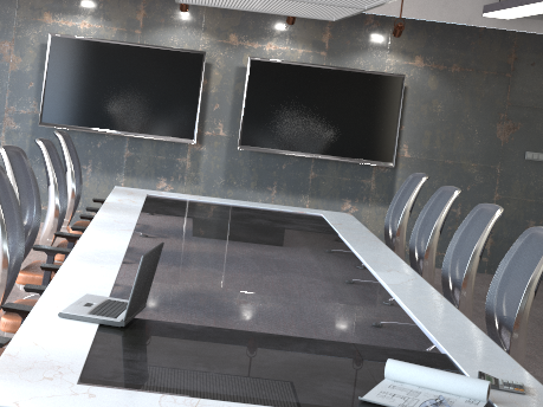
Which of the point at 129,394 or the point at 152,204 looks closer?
the point at 129,394

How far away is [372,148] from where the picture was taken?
1083 cm

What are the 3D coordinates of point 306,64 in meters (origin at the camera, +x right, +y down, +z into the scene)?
(0.36, -1.42, 10.67)

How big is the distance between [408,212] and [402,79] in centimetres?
316

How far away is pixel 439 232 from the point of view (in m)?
6.98

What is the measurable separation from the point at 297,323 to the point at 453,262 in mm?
2142

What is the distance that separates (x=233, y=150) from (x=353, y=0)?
4215 millimetres

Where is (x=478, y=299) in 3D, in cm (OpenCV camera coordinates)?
(184, 85, 968)

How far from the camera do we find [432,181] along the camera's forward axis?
36.3 feet

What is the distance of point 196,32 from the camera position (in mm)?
10673

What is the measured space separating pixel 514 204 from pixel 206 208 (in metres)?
4.56

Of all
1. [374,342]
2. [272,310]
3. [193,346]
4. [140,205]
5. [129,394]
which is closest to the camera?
[129,394]

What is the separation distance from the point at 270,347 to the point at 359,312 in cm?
91

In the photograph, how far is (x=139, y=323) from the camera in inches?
160

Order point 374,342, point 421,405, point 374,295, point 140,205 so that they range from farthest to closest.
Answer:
point 140,205, point 374,295, point 374,342, point 421,405

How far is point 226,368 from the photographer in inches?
142

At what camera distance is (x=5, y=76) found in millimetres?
10582

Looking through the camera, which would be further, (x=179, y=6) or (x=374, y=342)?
(x=179, y=6)

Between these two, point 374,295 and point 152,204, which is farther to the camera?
point 152,204

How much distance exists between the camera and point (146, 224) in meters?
6.58

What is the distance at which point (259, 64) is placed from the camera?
10.6 metres

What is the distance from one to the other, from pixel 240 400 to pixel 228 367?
35 cm

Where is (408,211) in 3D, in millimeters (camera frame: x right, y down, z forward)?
(1011, 50, 7905)
